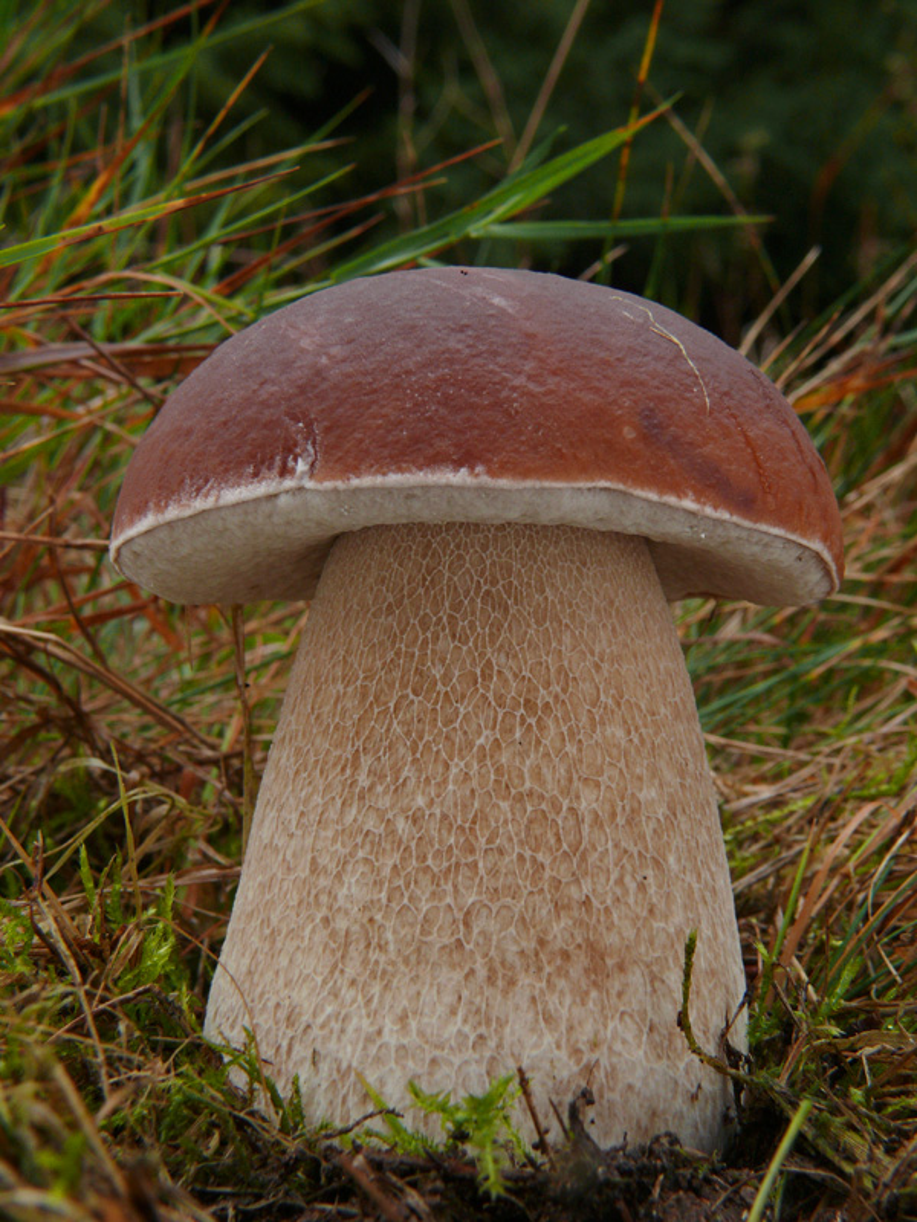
Measured from the camera, the brown mushroom cap at (479, 439) is 20.0 cm away.
The real width of the mushroom at (485, 677) is roughly 12.1 cm.
The distance from the camera to the mushroom at (485, 677) comes out to 23.1 cm.
The object referred to as the brown mushroom cap at (479, 439) is roughly 10.9 cm long.
